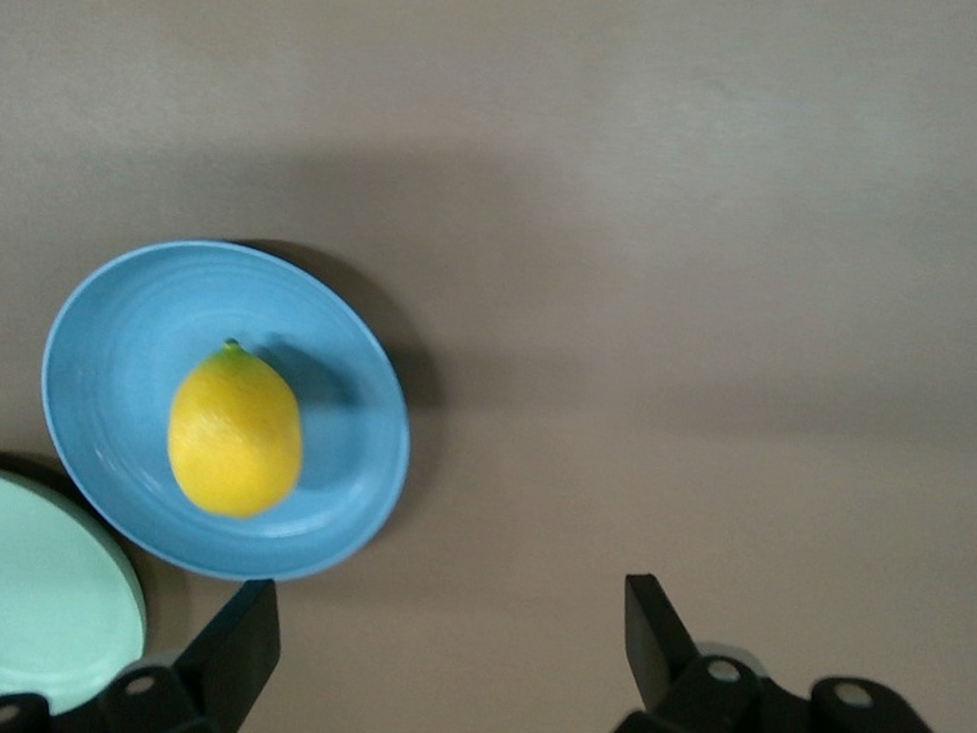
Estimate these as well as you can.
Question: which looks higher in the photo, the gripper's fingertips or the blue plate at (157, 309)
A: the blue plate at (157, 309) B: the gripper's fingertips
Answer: A

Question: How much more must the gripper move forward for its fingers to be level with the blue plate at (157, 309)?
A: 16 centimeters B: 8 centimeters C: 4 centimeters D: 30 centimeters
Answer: A

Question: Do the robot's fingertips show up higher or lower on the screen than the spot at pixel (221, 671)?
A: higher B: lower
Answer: A

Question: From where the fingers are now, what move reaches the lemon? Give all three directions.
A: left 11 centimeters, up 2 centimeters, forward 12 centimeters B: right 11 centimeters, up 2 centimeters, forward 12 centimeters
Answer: A

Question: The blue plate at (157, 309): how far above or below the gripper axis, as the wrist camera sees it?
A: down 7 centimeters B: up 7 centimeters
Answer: B

